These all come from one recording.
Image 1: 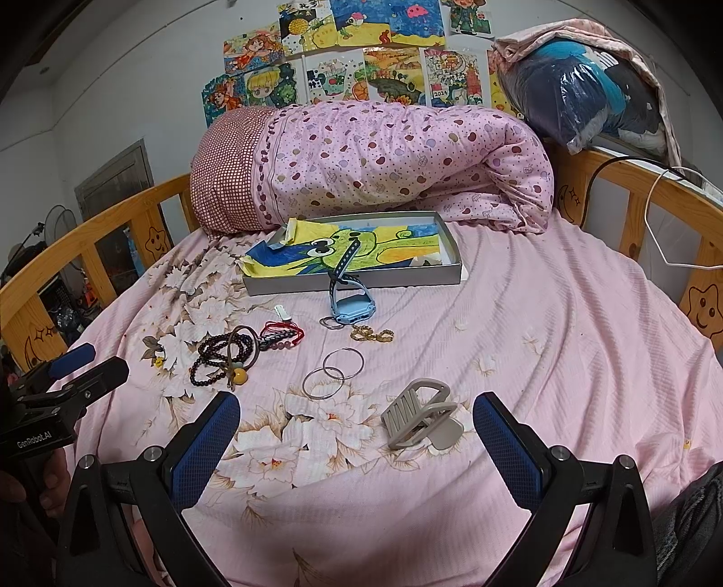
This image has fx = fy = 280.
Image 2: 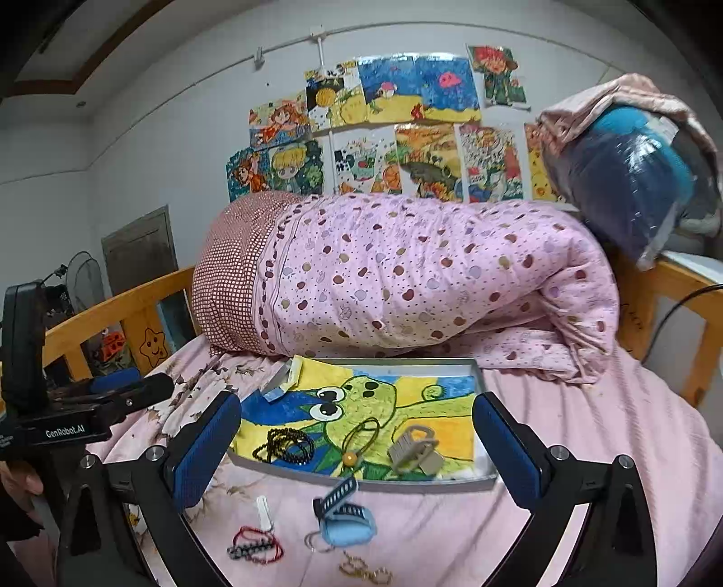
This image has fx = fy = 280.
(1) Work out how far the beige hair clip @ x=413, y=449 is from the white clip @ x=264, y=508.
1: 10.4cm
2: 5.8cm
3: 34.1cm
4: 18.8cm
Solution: 4
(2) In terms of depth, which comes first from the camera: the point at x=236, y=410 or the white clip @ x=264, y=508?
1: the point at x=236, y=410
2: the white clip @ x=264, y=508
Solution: 1
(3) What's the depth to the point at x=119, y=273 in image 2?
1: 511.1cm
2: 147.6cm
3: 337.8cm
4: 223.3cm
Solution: 2
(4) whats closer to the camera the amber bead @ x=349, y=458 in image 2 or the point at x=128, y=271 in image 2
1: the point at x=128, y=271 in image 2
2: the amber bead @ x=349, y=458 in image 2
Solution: 2
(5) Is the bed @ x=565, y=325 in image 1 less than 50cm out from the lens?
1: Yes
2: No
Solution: 1
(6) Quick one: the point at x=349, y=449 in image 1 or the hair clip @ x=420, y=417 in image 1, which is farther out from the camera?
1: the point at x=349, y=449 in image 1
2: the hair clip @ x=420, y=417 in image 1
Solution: 1
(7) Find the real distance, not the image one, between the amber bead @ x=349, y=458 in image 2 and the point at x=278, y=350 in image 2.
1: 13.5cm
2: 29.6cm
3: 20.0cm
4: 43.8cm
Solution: 2
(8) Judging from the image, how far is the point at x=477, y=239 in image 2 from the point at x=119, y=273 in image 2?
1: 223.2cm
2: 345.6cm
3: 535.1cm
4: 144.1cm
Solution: 1
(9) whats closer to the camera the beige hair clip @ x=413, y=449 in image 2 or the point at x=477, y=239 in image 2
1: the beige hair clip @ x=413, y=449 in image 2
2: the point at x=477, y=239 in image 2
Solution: 1
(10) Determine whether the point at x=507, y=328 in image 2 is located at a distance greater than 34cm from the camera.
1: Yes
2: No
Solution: 1
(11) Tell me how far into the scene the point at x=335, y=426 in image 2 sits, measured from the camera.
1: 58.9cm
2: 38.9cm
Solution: 2
